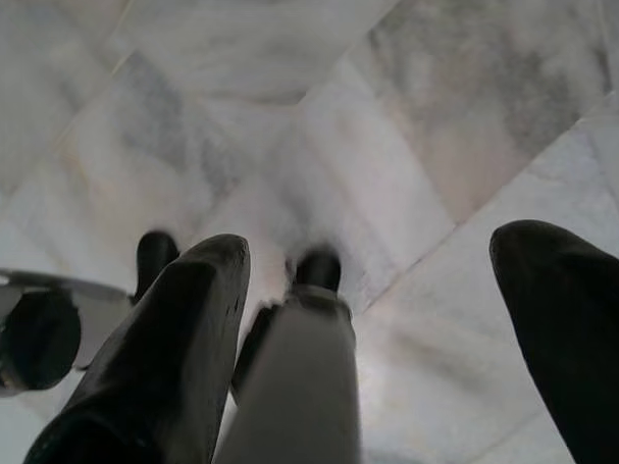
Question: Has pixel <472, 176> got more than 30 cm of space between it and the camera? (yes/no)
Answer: Yes.

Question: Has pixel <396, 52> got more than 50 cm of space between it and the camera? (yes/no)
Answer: Yes.

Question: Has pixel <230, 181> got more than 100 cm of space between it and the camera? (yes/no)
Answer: No.

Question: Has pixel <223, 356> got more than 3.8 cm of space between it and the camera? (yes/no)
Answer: Yes.

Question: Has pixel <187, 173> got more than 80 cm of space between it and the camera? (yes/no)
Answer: No.

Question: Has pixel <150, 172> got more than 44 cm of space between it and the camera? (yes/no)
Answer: Yes.

